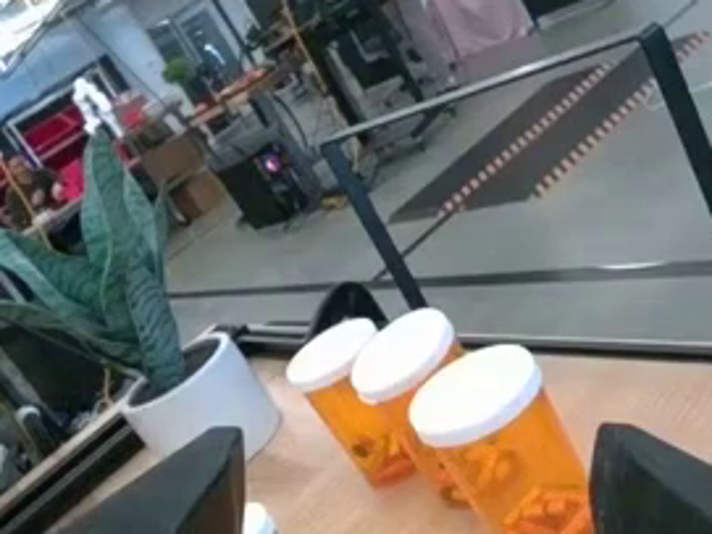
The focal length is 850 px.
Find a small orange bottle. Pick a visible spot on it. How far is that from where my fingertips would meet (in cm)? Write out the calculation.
Where the fingertips would meet: pixel (421, 464), depth ~ 10.9 cm
Small orange bottle: pixel (484, 419), depth ~ 26.7 cm
Ahead = object depth - fingertip depth = 26.7 - 10.9 = 15.8 cm
Right of the fingertips ~ 3.5 cm
Down from the fingertips ~ 1.3 cm
Straight-line distance = sqrt(ahead**2 + right**2 + down**2) = sqrt(15.8**2 + 3.5**2 + 1.3**2) = 16.2 cm
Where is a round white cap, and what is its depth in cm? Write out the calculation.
Pixel: (321, 364)
Edge pixels: (299, 388), (368, 319)
Size in pixels = sqrt((368 - 299)**2 + (388 - 319)**2) = 98 px
Actual size ~ 4.6 cm
Distance from the camera = focal length * actual size / size in pixels = 850 * 4.6 / 98 = 39.9 cm
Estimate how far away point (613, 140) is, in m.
3.131
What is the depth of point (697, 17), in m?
3.499
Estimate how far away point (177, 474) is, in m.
0.089
